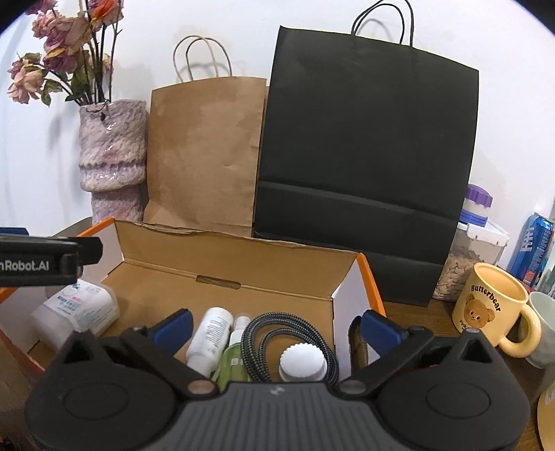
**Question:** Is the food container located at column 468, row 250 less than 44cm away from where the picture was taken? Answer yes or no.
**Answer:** Yes

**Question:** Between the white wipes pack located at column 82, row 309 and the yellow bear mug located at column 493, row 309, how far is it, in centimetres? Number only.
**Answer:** 43.6

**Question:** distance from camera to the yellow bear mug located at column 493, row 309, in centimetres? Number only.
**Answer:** 22.1

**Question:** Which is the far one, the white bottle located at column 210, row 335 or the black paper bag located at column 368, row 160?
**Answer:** black paper bag

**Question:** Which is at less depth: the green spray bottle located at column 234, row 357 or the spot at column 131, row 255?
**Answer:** green spray bottle located at column 234, row 357

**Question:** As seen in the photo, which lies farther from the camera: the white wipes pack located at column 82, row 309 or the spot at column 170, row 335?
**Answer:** white wipes pack located at column 82, row 309

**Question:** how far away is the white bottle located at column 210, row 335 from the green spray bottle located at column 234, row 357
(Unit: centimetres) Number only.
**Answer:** 3.7

